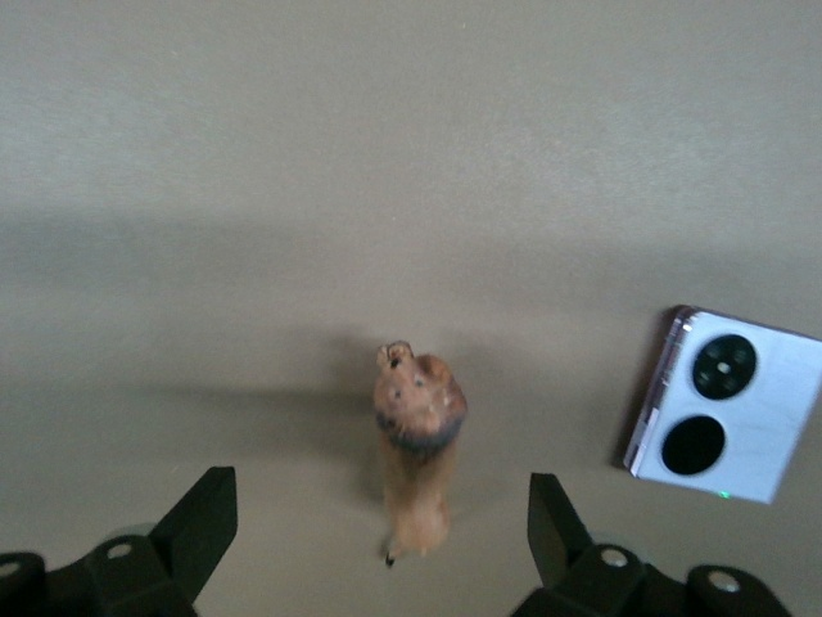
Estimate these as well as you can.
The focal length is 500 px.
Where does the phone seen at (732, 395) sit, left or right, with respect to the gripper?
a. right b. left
a

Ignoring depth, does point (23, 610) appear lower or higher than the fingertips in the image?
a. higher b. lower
b

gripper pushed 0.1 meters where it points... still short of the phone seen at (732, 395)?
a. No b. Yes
a

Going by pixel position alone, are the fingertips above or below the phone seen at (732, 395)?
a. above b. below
b

